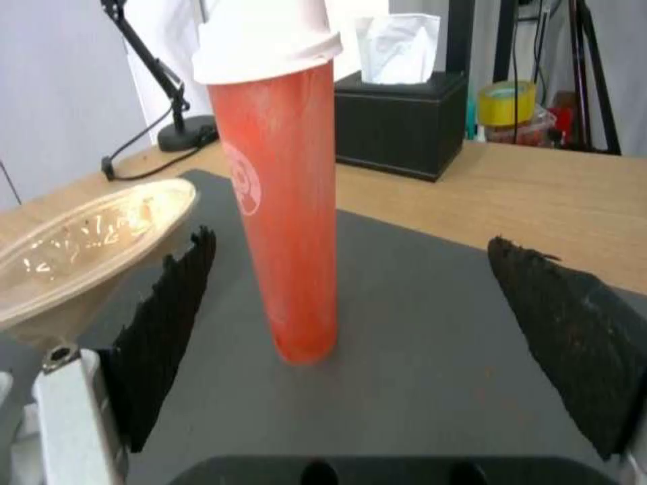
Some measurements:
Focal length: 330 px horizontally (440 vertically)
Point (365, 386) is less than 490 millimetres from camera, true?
yep

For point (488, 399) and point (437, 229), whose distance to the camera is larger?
point (437, 229)

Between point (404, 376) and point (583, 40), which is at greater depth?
point (583, 40)

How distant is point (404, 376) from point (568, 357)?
164 millimetres

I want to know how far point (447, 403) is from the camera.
223 millimetres

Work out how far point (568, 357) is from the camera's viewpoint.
88 millimetres

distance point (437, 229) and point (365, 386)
192 millimetres

